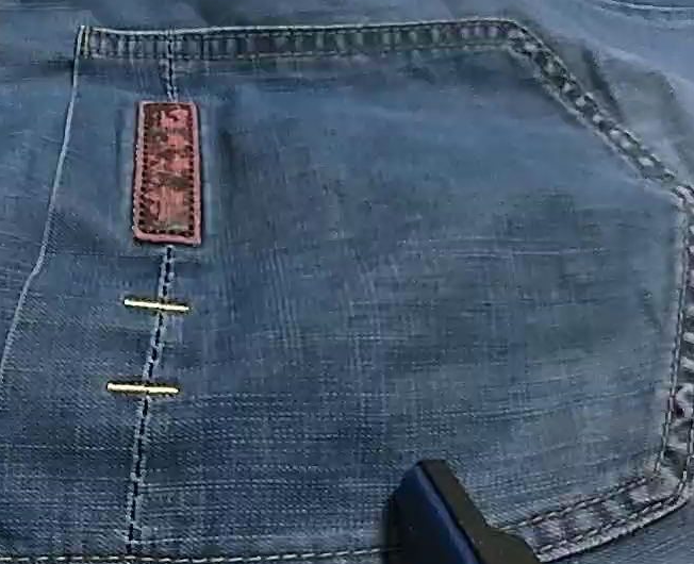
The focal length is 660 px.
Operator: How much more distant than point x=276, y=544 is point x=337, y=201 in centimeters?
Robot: 4.1 centimeters.
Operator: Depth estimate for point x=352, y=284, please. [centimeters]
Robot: 13.3 centimeters.
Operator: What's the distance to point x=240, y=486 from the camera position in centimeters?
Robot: 10.9 centimeters.
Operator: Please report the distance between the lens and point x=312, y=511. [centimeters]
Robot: 10.9 centimeters.
